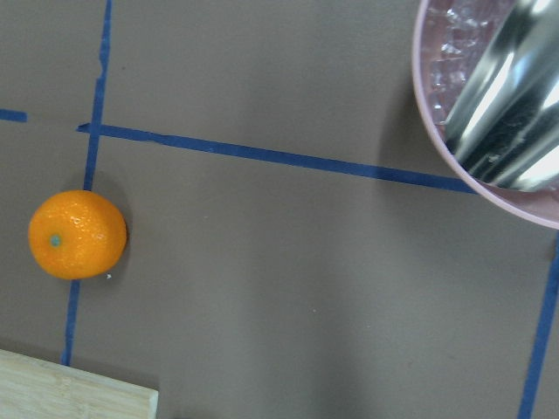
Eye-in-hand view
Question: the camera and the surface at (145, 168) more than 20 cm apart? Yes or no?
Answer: Yes.

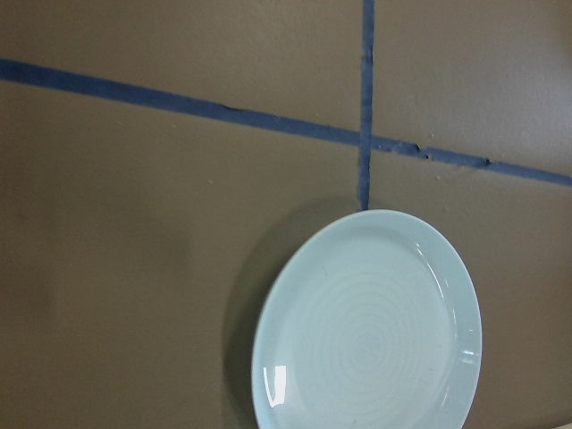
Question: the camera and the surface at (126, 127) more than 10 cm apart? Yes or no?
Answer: Yes.

